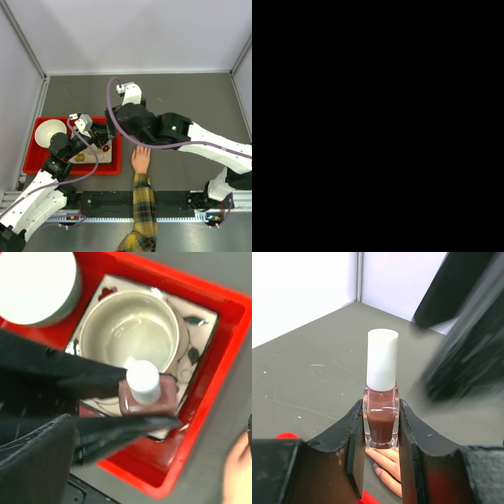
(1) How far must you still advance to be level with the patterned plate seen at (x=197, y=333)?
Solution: 0.267 m
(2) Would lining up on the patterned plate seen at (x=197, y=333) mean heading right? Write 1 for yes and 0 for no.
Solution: 1
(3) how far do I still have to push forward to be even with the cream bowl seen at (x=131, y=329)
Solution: 0.285 m
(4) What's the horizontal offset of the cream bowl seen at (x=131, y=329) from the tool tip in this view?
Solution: 0.055 m left
